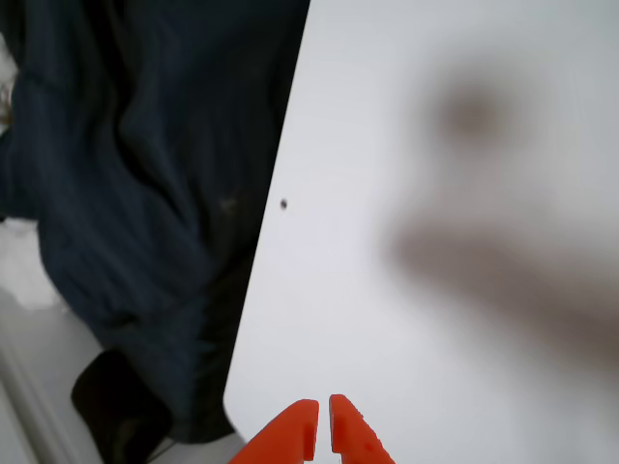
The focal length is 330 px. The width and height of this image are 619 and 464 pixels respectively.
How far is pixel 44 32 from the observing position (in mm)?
373

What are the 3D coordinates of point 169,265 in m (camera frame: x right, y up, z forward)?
(-0.184, -0.038, 0.449)

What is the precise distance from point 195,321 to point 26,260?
0.397 metres

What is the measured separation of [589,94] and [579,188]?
0.133 ft

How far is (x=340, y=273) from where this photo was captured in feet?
0.832

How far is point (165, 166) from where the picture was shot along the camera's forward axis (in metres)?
0.365

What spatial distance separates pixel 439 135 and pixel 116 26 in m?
0.367

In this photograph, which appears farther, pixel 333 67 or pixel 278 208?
pixel 278 208

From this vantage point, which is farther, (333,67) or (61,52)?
(61,52)

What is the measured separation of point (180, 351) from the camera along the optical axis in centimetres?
62.5

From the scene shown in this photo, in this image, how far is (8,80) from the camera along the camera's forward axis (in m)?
0.599

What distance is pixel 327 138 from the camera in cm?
23.6

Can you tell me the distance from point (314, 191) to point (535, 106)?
0.142 m

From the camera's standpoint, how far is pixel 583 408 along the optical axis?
0.551ft

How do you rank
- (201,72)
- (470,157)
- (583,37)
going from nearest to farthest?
1. (583,37)
2. (470,157)
3. (201,72)

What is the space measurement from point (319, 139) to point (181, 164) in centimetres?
19.1

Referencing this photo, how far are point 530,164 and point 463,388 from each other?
0.137m

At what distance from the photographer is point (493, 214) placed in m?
0.177

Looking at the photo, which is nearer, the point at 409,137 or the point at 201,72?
the point at 409,137

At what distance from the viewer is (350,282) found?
249 mm

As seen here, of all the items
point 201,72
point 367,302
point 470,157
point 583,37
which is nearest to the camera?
point 583,37

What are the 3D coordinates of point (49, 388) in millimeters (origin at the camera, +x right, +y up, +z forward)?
(-577, -339, 745)

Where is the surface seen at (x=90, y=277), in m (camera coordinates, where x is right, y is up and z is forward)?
(-0.325, -0.062, 0.504)
